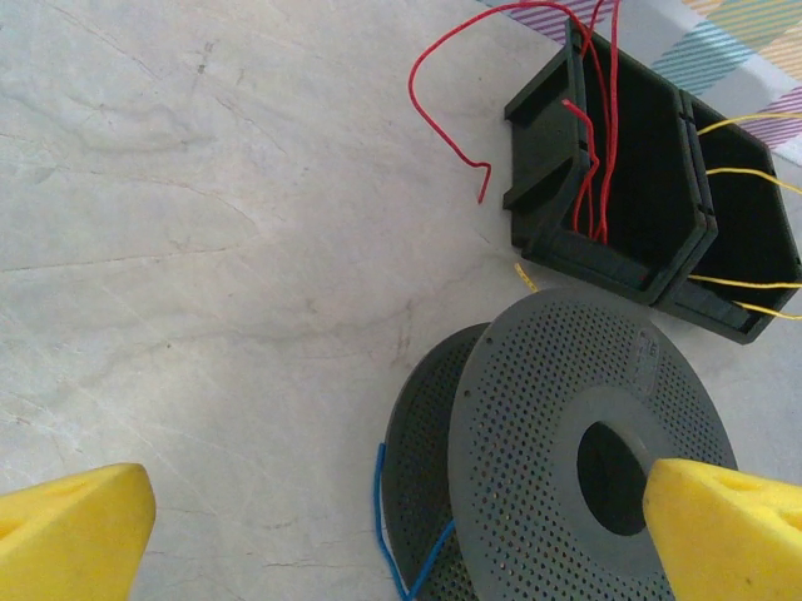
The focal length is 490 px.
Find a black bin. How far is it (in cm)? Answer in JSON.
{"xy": [658, 218], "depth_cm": 36.9}
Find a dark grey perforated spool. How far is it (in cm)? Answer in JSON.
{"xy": [569, 369], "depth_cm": 24.8}
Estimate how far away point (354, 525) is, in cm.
24.1
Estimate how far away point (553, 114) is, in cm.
35.0
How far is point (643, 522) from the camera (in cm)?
24.2
